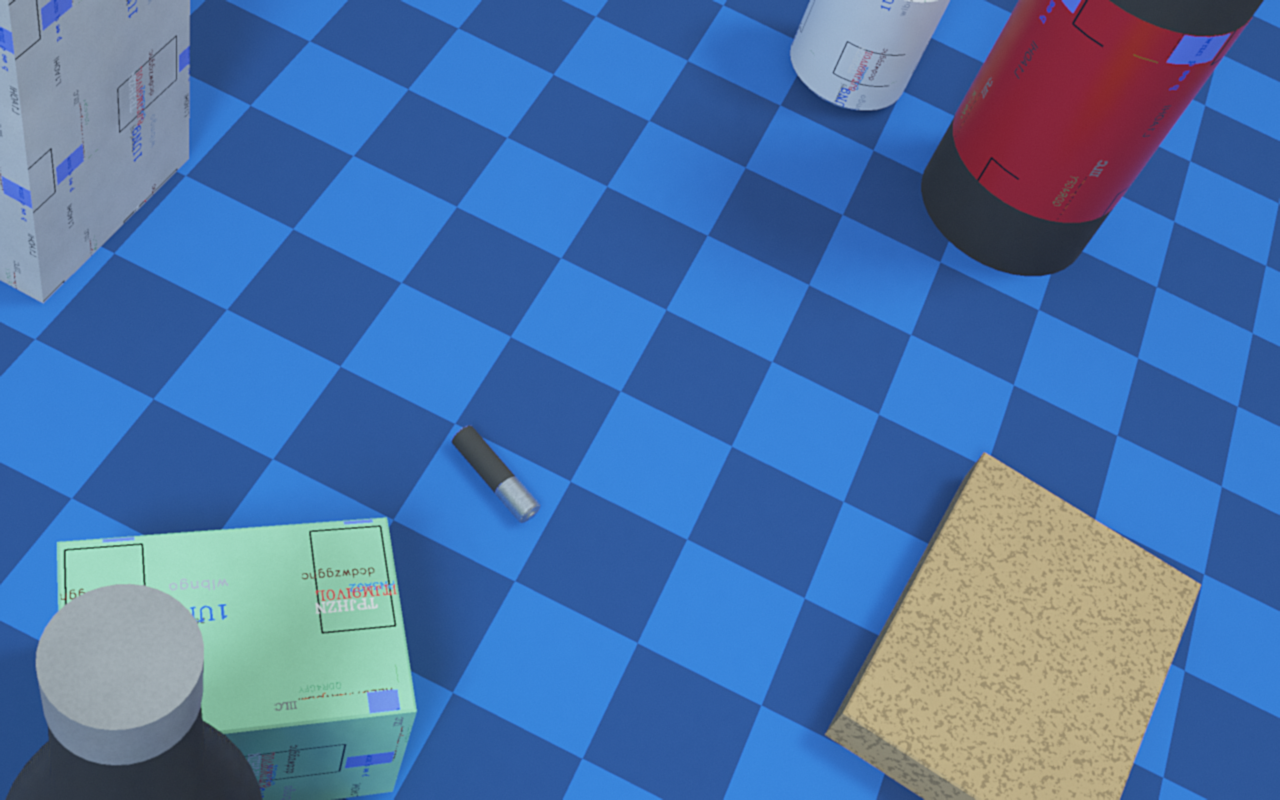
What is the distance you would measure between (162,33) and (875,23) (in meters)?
0.331

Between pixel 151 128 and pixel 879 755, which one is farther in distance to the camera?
pixel 151 128

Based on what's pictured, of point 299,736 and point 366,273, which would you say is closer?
point 299,736

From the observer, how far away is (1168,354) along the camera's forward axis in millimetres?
735

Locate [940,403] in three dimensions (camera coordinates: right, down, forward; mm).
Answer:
(134, 2, 682)

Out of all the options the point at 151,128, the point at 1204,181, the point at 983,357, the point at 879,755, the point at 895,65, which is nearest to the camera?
the point at 879,755

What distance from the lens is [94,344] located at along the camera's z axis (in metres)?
0.596

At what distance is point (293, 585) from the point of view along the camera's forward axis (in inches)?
18.97

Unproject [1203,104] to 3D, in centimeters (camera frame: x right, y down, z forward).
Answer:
(31.4, -16.5, 85.5)

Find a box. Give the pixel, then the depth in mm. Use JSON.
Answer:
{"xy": [1017, 652], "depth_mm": 590}

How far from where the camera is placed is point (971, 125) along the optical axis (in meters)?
0.709

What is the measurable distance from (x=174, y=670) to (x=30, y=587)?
0.902ft

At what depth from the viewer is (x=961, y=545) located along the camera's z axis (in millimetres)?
613

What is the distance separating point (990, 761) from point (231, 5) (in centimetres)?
47.7

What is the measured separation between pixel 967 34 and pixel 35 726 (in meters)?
0.592

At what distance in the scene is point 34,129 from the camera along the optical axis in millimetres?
530

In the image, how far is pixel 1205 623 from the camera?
0.647 m

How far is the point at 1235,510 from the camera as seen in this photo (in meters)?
0.688
